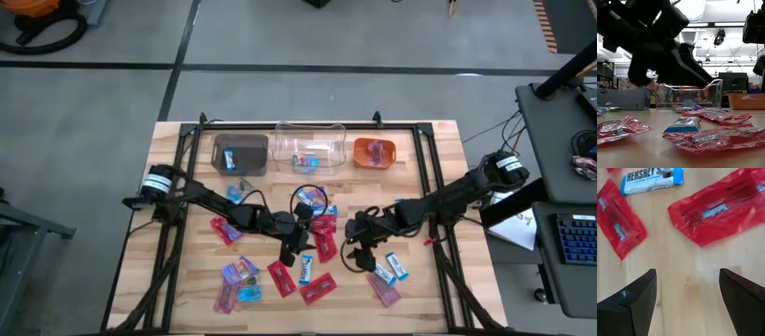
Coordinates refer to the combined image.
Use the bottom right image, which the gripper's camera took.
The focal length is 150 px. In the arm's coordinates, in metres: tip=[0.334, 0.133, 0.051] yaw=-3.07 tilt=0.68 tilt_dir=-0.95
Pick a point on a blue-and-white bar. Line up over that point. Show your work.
Blue-and-white bar: at (651, 181)
Going straight down, the gripper lands at: (708, 278)
Gap right in the picture: about -0.063 m
Gap up in the picture: about 0.119 m
Picture right, in the arm's axes = (cos(yaw), sin(yaw)) = (cos(-3.07), sin(-3.07)) = (-0.997, -0.072)
Picture up, in the arm's axes = (-sin(yaw), cos(yaw)) = (0.072, -0.997)
Move = gap right * picture right + gap up * picture up = -0.063 * (-0.997, -0.072) + 0.119 * (0.072, -0.997) = (0.071, -0.114) m
Goal = tip + move = (0.334, 0.133) + (0.071, -0.114) = (0.405, 0.019) m
Distance to move = sqrt(0.071^2 + (-0.114)^2) = 0.134 m
Already lined up (within 0.02 m)? 0.134 >= 0.02, so no
